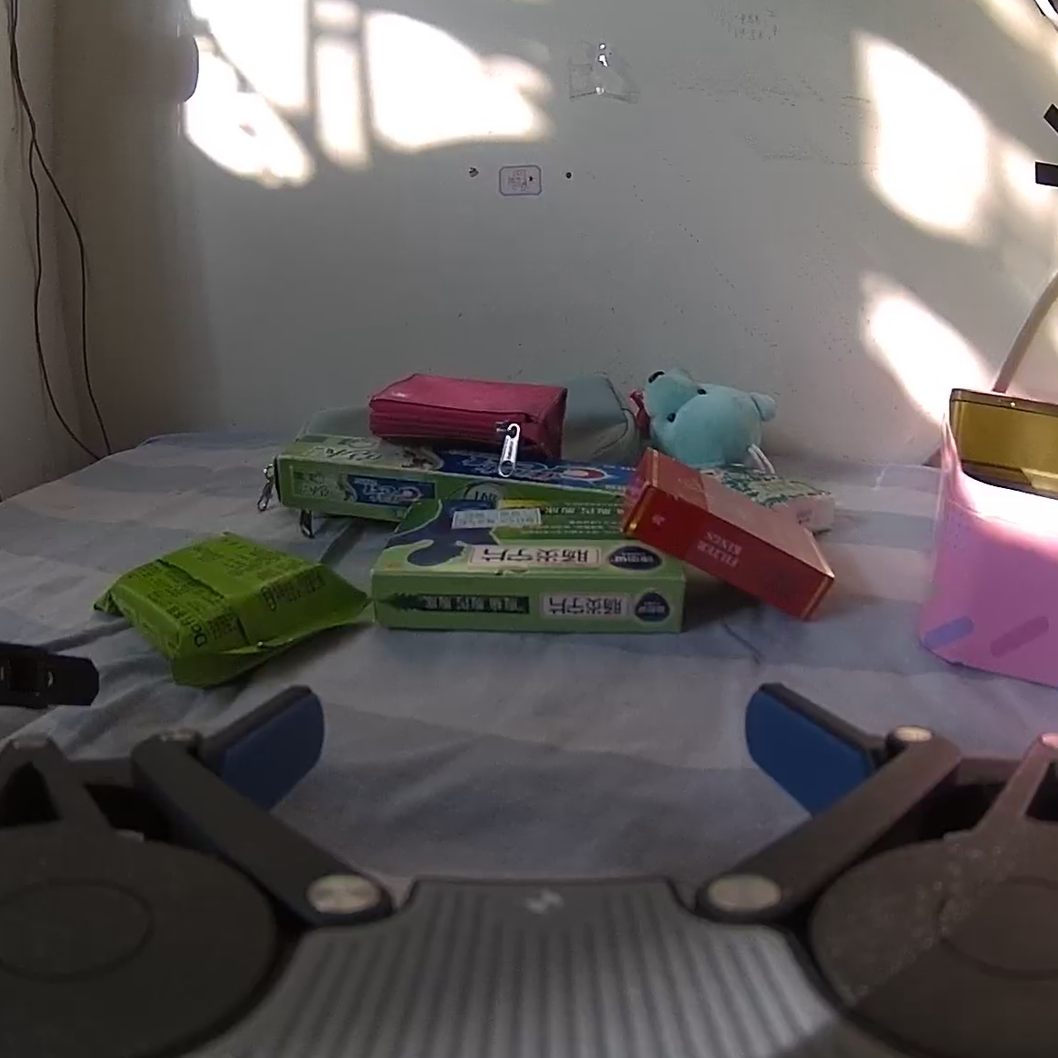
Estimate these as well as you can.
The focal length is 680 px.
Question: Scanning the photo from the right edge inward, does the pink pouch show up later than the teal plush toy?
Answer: Yes

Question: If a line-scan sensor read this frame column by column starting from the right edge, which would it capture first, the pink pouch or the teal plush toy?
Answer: The teal plush toy

